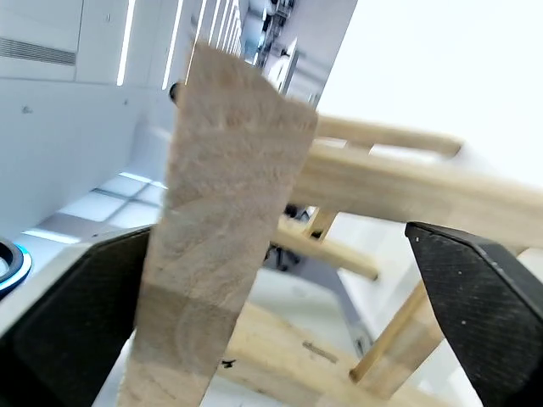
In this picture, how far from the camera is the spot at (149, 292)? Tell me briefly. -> Roughly 6.9 cm.
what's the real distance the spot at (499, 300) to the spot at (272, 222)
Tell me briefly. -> Best guess: 5.5 cm.
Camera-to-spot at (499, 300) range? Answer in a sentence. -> The spot at (499, 300) sits about 5.7 cm away.
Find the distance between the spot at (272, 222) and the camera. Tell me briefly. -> Depth: 7.0 cm.
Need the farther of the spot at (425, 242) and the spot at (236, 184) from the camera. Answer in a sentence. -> It would be the spot at (425, 242).
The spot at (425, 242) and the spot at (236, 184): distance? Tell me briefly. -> Just about 6.5 cm.
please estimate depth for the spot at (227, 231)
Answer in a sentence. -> I'd estimate 6.8 cm.
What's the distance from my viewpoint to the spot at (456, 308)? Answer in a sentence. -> The depth is 7.0 cm.
